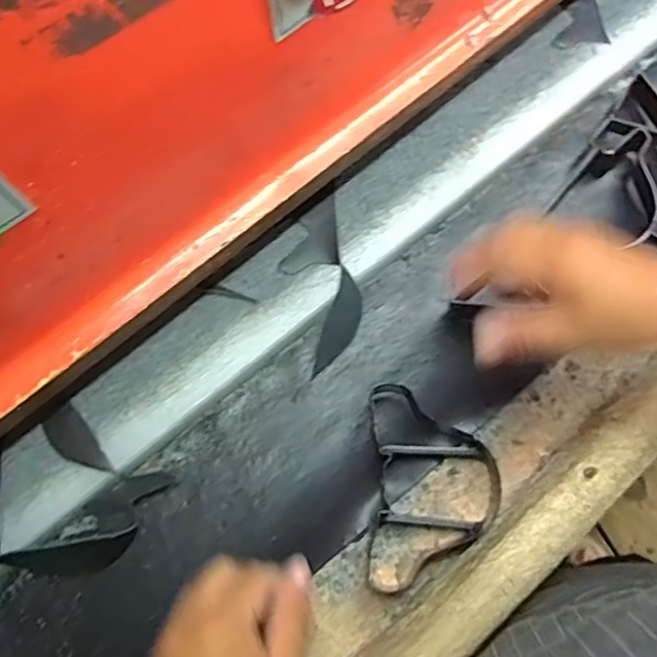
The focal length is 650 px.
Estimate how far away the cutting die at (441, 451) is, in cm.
45.7
